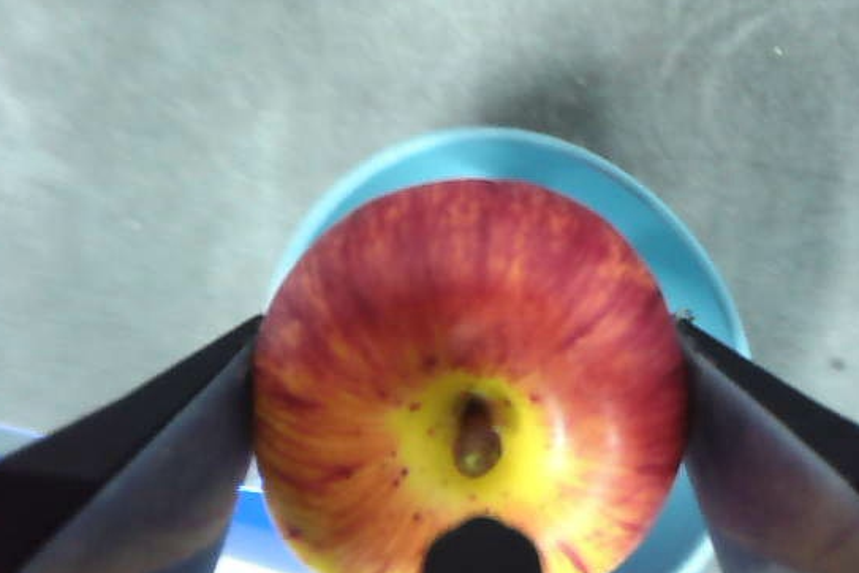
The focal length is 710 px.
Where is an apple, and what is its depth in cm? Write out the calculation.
Pixel: (469, 355)
Endpoints: (255, 378), (685, 378)
Apparent size = 685 - 255 = 430 px
Actual size ≈ 6.5 cm
Distance = focal length * actual size / apparent size = 710 * 6.5 / 430 = 10.7 cm
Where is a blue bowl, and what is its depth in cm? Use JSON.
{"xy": [676, 550], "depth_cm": 16.1}
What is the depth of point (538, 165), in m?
0.187
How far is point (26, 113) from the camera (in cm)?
29.5
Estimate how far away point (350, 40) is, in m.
0.241
